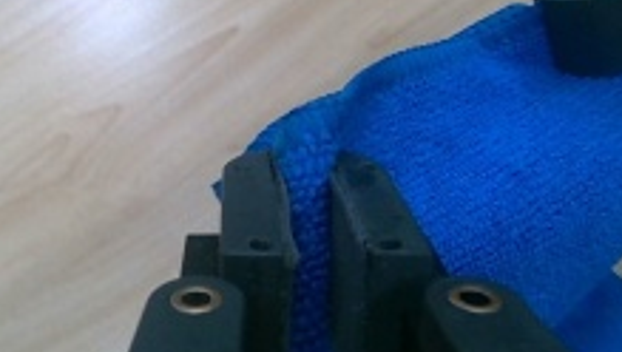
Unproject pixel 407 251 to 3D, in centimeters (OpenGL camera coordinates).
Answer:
(1.1, -0.9, -7.6)

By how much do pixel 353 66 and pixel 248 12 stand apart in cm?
6.0

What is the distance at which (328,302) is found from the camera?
3.70 inches

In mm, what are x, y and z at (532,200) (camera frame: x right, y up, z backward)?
(40, -4, -118)

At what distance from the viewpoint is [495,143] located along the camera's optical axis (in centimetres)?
12.3

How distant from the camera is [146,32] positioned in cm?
28.1

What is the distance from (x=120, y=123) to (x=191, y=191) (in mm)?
46

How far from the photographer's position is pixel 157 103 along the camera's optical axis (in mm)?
254

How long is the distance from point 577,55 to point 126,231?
15.3 centimetres

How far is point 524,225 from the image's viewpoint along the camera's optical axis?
0.378 ft

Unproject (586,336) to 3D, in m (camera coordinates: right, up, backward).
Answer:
(0.084, -0.049, -0.202)

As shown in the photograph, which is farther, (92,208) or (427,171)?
(92,208)

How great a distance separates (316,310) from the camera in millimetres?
94

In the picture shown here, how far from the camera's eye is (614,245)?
0.416 ft

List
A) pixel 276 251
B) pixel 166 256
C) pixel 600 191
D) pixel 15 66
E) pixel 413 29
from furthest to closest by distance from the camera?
pixel 413 29 > pixel 15 66 > pixel 166 256 > pixel 600 191 > pixel 276 251

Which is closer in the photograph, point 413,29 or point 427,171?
point 427,171

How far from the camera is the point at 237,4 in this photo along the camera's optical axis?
0.301 metres

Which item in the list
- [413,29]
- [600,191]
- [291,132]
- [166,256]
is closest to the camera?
[291,132]

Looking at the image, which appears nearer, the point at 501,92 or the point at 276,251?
the point at 276,251

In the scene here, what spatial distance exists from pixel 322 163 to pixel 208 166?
143mm

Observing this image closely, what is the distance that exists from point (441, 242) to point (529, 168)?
2.7 centimetres

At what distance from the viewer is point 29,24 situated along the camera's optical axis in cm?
27.5

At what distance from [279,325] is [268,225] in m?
0.013
